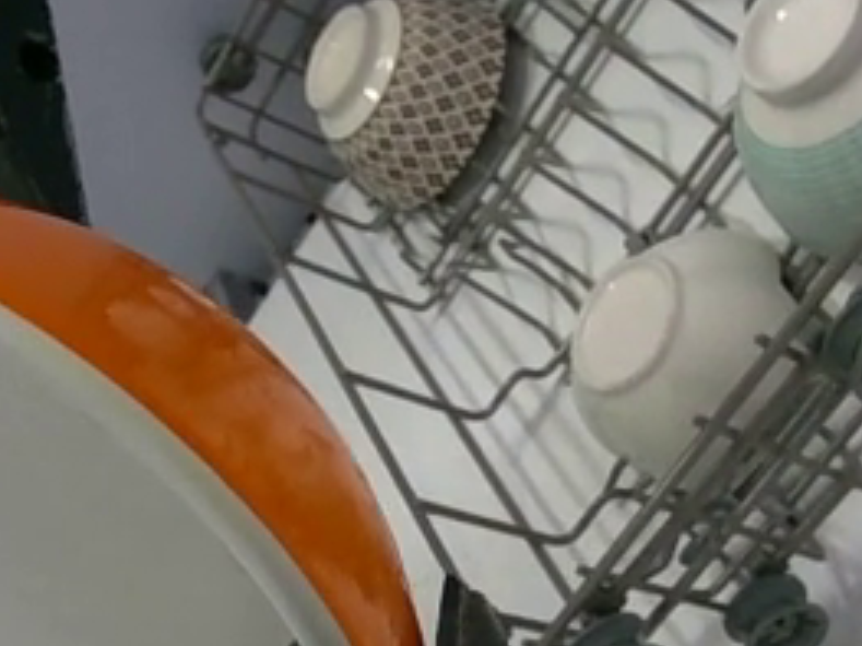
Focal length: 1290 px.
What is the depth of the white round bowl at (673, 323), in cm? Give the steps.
Actual size ≈ 9.1 cm
Edge pixels: (591, 432), (746, 232)
Apparent size = sqrt((746 - 591)^2 + (432 - 232)^2) = 253 px
Depth = focal length * actual size / apparent size = 1290 * 9.1 / 253 = 46.4 cm
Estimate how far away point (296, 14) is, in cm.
71.3
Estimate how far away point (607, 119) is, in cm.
57.9
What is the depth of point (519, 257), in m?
0.597
